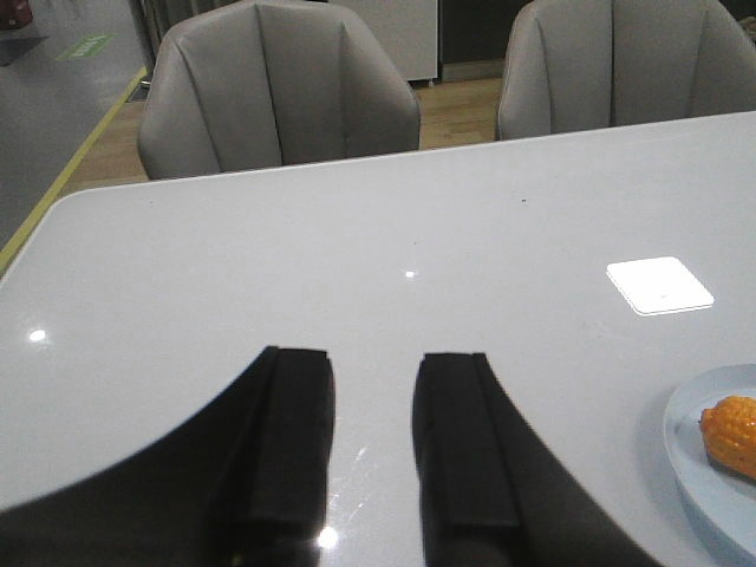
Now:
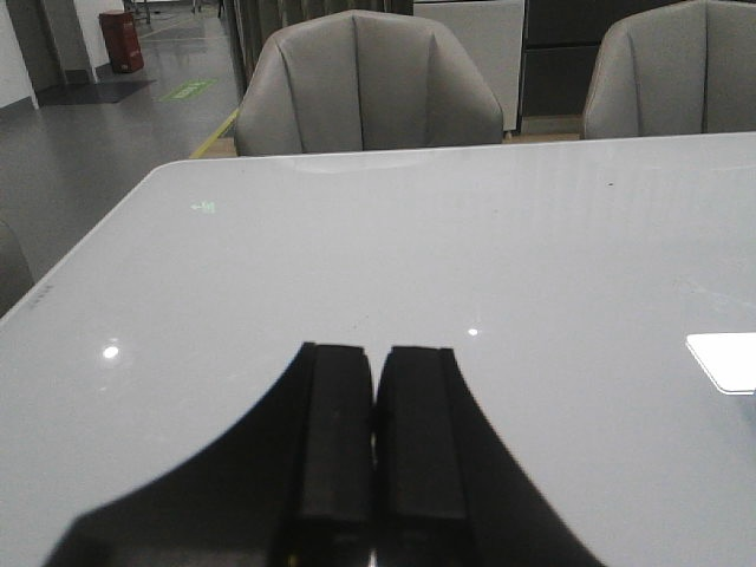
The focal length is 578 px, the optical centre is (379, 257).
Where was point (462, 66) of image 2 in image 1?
[375, 58]
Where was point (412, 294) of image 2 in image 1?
[335, 361]
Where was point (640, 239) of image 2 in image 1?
[551, 272]
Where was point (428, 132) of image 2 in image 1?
[345, 127]
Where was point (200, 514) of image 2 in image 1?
on the gripper
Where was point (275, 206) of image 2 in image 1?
[189, 249]
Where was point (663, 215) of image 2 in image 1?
[572, 239]
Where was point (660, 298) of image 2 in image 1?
[569, 347]
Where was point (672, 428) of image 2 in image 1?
hidden
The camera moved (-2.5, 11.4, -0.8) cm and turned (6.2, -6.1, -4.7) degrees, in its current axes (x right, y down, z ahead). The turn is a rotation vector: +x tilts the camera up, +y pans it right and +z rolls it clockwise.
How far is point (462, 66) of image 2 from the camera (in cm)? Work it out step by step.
In image 1: (375, 58)
Lens distortion: small
Corrected for the turn = (375, 58) rotated by (-6.2, 6.1, 4.7) degrees = (449, 127)
Shift in y = 127 - 66 = 61 px
Pixels from centre = 127 - 257 = -130 px
Depth = (focal length · move down - pixels from centre · move ahead) / shift = (578 · 11.4 - (-130) · (-0.8)) / 61 = (6589.2 - 104) / 61 = 6485.2 / 61 = 106.3 cm
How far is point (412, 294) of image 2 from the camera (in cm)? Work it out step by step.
In image 1: (335, 361)
Lens distortion: small
Corrected for the turn = (335, 361) rotated by (-6.2, 6.1, 4.7) degrees = (385, 425)
Shift in y = 425 - 294 = 131 px
Pixels from centre = 425 - 257 = 168 px
Depth = (focal length · move down - pixels from centre · move ahead) / shift = (578 · 11.4 - 168 · (-0.8)) / 131 = (6589.2 - (-134.4)) / 131 = 6723.6 / 131 = 51.3 cm
